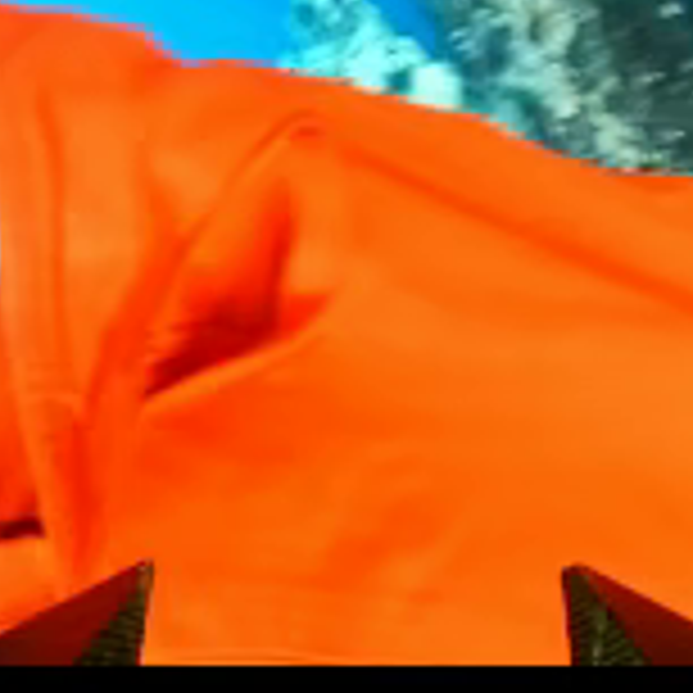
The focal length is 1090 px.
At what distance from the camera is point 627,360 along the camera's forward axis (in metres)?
0.290

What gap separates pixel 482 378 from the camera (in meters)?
0.282

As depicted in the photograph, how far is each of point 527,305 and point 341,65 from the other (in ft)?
0.256

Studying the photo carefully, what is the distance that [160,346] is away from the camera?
26.6cm

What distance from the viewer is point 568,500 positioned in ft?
0.966

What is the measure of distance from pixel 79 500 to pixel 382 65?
13.3cm

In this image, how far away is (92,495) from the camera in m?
0.265

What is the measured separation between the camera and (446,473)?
0.285 meters

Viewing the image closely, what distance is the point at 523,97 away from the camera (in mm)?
294

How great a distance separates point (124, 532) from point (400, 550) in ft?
0.230

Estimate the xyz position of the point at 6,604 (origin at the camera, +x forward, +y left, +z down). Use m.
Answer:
(0.266, 0.083, 0.063)

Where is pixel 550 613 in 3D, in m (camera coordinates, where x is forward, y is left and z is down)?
(0.294, -0.054, 0.071)

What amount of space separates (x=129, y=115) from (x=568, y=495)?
151mm

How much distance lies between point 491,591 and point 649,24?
0.532 ft

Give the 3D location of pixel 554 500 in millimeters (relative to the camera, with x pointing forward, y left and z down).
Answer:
(293, -56, 41)

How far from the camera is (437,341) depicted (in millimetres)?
276

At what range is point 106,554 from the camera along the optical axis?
264 millimetres

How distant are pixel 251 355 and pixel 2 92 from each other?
0.279 ft
